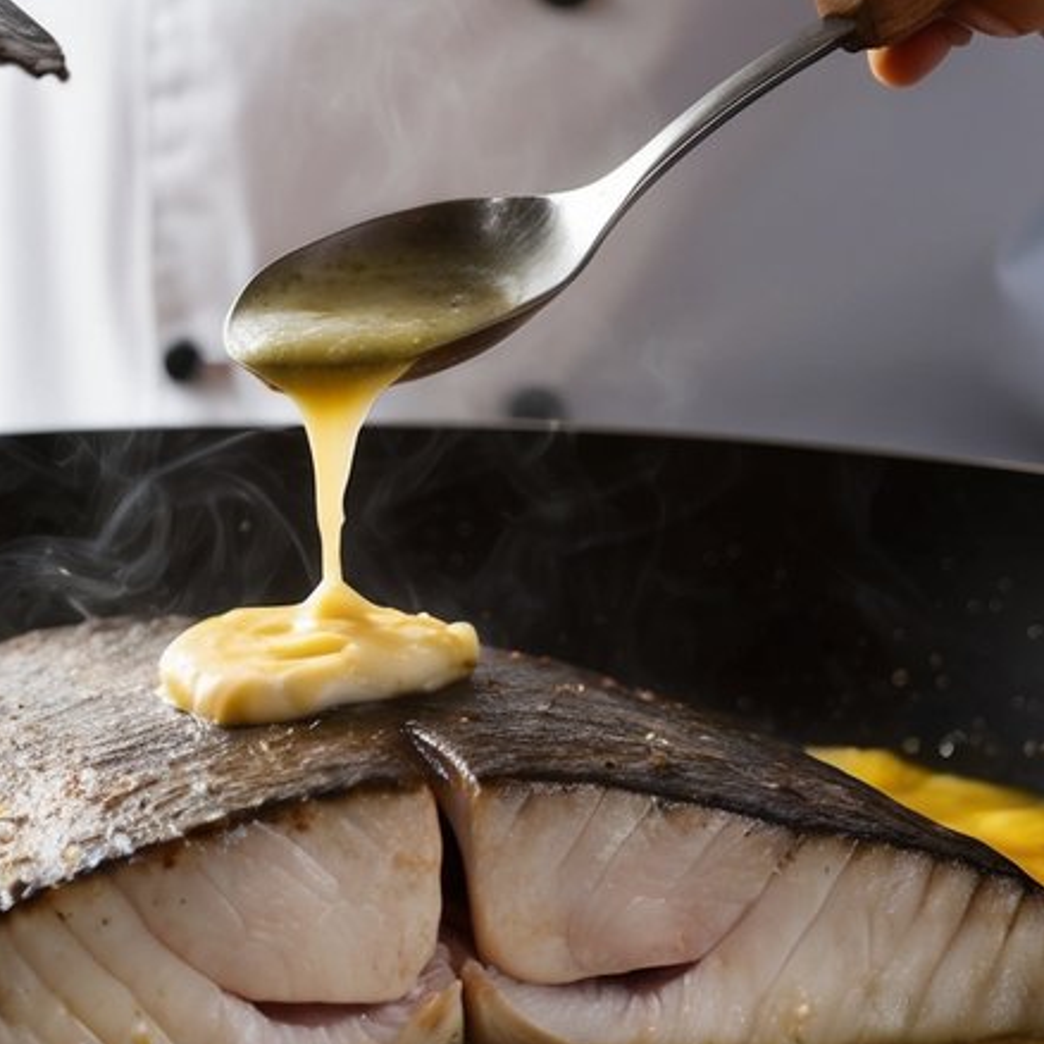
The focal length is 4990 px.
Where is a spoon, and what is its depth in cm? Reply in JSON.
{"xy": [549, 239], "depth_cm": 89.6}
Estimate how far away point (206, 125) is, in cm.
110.3
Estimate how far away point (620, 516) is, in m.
0.99
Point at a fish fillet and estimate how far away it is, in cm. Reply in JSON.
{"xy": [375, 897], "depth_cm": 82.4}
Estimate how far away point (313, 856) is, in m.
0.82
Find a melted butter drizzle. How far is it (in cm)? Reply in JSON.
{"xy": [332, 611], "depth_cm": 88.8}
